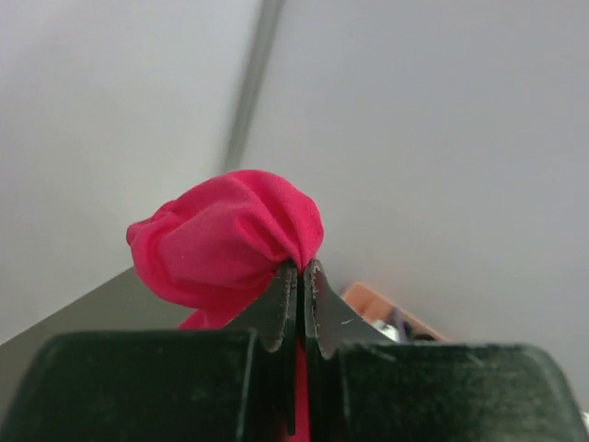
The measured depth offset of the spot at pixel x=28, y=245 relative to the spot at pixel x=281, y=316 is 0.46 metres.
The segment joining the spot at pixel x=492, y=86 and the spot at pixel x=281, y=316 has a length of 0.67 metres.
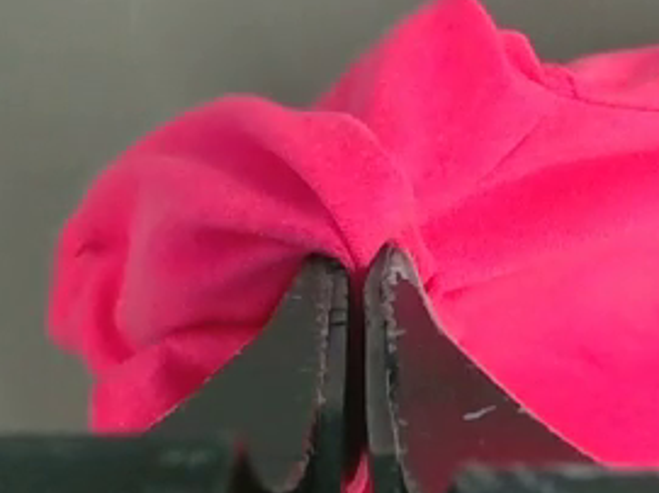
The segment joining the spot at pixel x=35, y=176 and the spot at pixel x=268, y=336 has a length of 0.28 metres.
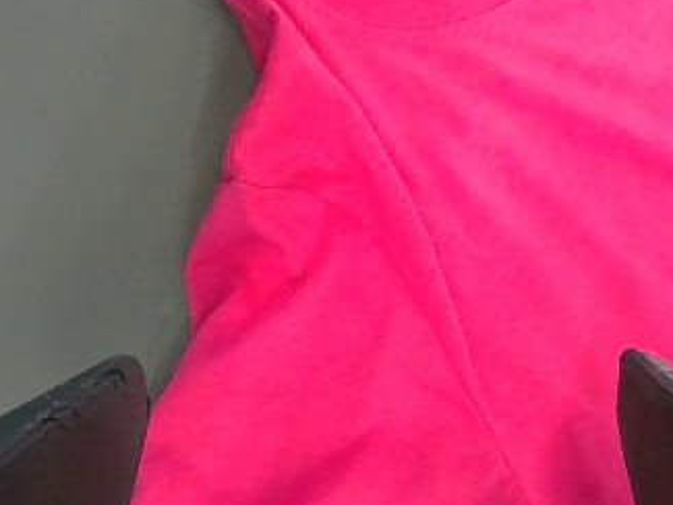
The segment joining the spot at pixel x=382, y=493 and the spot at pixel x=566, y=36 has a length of 0.20 metres.
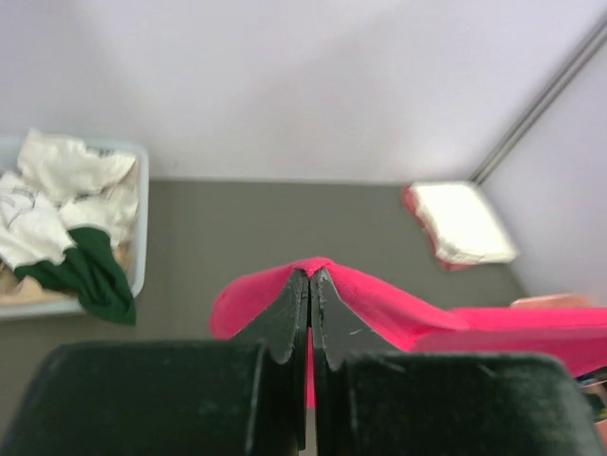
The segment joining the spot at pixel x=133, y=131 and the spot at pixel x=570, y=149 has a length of 0.97 metres.
